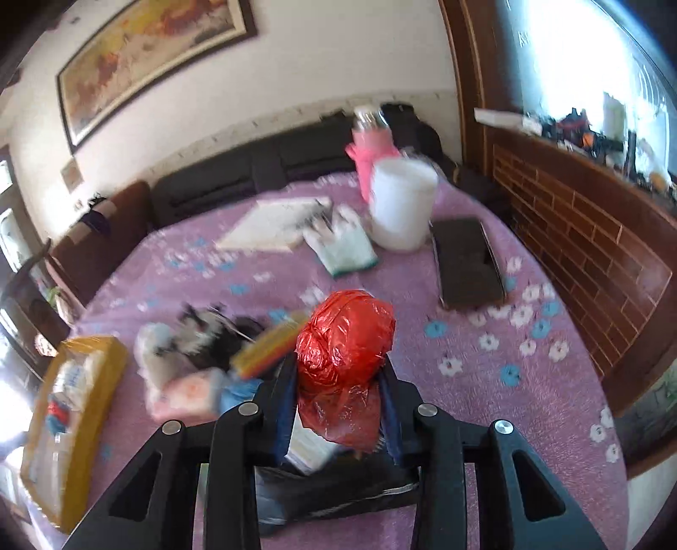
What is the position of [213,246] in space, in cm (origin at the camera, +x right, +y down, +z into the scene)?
(-25.0, -9.4, 49.1)

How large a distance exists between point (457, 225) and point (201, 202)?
1544 millimetres

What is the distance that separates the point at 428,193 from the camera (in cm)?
28.5

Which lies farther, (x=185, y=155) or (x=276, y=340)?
(x=185, y=155)

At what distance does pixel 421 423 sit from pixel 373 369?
0.034 metres

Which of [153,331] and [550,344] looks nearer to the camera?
[550,344]

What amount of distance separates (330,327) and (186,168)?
1.794 metres

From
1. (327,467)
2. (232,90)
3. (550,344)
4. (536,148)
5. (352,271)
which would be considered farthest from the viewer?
(232,90)

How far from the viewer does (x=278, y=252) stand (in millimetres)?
413

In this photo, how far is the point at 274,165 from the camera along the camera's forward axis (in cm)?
131.2

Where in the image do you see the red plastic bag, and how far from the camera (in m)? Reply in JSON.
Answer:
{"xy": [345, 338], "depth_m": 0.101}

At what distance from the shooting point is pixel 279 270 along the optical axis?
1.223 feet

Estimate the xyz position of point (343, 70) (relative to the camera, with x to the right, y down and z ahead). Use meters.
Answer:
(0.057, -1.337, 1.147)

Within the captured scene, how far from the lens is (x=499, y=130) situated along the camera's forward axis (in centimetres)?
79.3

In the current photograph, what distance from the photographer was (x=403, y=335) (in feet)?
0.816

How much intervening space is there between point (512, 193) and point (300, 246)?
3.260 ft

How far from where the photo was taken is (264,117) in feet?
4.351

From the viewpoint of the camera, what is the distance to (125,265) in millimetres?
561
